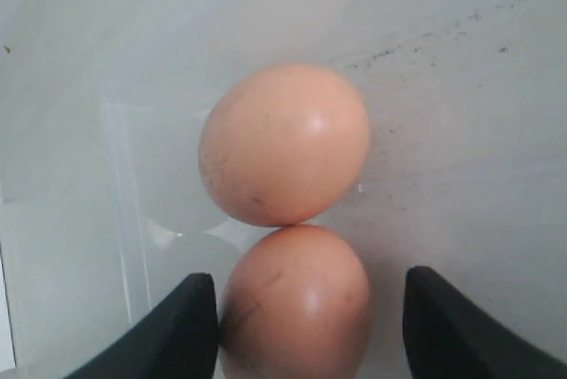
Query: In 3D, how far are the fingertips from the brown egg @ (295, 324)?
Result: 1.4 cm
